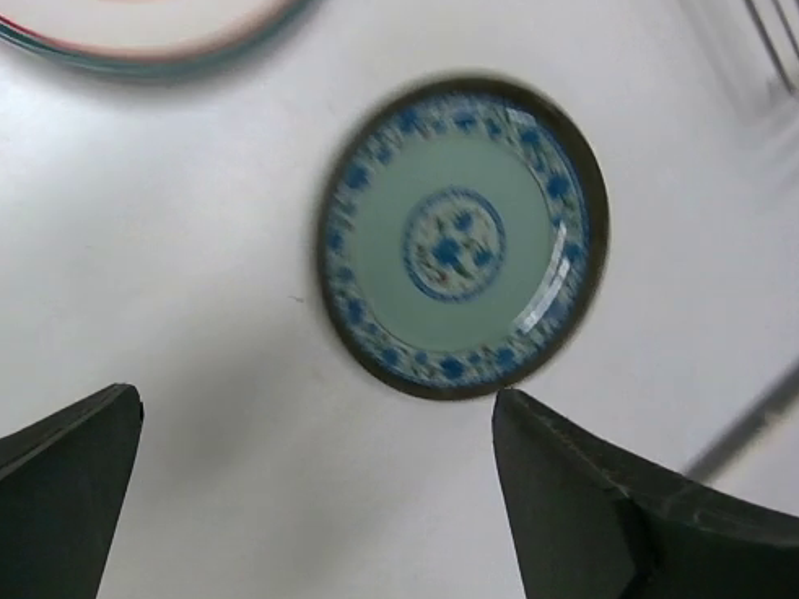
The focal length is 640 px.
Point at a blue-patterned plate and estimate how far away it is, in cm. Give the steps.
Location: (466, 218)
Opposite edges: (462, 78), (462, 397)
Size in the image = 397 - 78 = 319 px
Actual size ~ 15.1 cm
Depth = focal length * actual size / size in the image = 640 * 15.1 / 319 = 30.3 cm
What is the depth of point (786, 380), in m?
0.393
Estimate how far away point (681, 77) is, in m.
0.328
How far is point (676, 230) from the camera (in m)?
0.346
